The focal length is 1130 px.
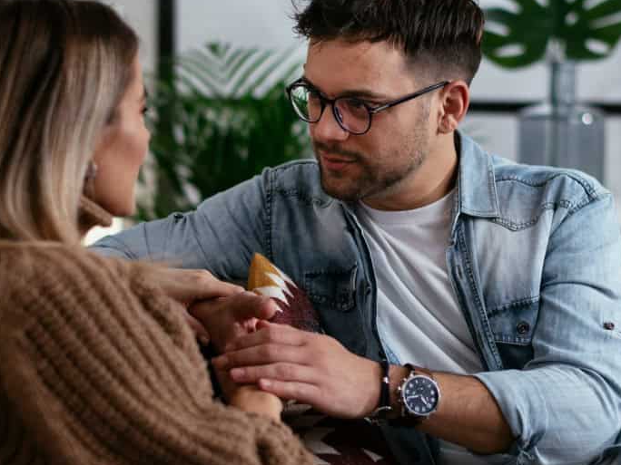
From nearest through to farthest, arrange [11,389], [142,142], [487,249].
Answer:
[11,389] < [142,142] < [487,249]

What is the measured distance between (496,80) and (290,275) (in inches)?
79.4

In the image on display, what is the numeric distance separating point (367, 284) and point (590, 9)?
1865 millimetres

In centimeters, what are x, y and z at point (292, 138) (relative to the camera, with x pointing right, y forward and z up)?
(-5, 317, 27)

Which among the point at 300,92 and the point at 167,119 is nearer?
the point at 300,92

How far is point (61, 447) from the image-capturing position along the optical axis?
1.13 m

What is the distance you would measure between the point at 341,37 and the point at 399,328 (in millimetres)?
475

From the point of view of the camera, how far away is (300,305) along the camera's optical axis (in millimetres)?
1684

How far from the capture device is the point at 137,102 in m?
1.41

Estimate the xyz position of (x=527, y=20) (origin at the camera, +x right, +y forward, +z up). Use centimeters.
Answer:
(65, 335, 64)

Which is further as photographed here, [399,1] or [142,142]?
[399,1]

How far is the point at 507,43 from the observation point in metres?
3.36

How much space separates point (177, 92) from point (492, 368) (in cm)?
185

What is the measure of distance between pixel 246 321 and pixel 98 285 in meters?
0.42

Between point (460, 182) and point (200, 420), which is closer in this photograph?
point (200, 420)

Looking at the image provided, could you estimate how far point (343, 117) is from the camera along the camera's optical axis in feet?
5.91

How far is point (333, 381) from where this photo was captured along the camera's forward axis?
148cm

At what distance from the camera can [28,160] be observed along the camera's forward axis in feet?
4.12

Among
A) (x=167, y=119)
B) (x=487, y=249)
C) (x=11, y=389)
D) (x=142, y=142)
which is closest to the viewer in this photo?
(x=11, y=389)

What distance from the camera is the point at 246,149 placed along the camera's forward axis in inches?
127

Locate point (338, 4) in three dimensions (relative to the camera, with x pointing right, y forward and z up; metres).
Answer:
(0.04, 1.81, 0.37)

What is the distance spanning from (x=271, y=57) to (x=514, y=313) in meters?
2.14

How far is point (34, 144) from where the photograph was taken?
1.26 meters
